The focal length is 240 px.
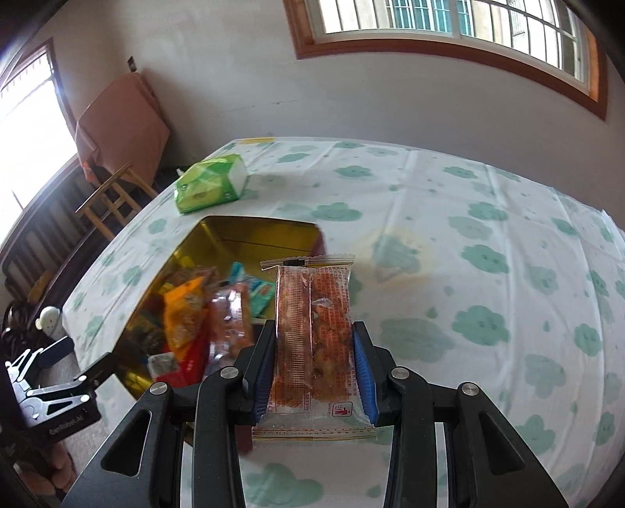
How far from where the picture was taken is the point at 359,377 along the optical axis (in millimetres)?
90

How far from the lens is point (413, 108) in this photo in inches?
32.95

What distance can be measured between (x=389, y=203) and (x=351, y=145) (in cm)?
22.9

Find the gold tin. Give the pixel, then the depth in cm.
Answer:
(250, 234), 30.0 cm

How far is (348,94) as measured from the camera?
0.94 m

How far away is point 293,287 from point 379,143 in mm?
476

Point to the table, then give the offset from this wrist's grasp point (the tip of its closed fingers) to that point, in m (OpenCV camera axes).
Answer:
(468, 218), offset (0.217, -0.101, 0.154)

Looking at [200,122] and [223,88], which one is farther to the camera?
[200,122]

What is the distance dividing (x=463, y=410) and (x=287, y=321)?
8.2 cm

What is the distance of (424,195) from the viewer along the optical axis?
328 millimetres

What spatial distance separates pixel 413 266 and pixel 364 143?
1.155 ft

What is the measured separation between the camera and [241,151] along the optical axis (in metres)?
0.58

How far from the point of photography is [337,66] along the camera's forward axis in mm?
844

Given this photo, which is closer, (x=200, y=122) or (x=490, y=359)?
(x=490, y=359)

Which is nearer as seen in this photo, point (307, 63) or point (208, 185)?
point (208, 185)

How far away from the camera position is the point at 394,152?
435 millimetres

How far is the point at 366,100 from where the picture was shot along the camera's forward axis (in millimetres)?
922

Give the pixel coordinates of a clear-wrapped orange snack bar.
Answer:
(312, 332)

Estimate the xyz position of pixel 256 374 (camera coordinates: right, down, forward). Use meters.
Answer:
(-0.019, 0.037, 0.074)

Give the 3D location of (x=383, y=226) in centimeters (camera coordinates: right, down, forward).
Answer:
(9.0, -5.0, 30.0)
